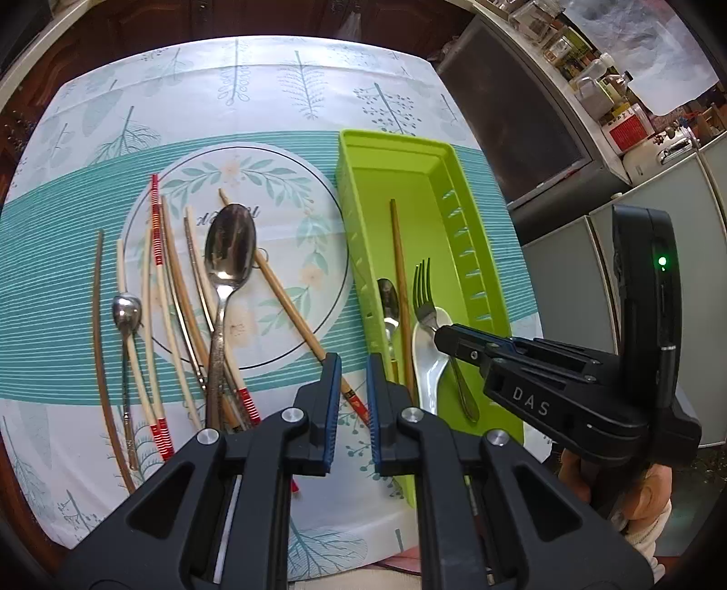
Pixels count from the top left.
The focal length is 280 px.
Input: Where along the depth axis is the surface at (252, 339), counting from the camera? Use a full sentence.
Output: In this image, the depth of the surface at (252, 339) is roughly 192 millimeters.
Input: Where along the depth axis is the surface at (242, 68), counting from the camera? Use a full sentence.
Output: In this image, the depth of the surface at (242, 68) is roughly 252 millimeters.
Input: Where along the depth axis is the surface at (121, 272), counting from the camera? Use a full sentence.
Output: In this image, the depth of the surface at (121, 272) is roughly 166 millimeters.
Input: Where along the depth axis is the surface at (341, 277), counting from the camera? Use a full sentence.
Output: In this image, the depth of the surface at (341, 277) is roughly 225 millimeters.
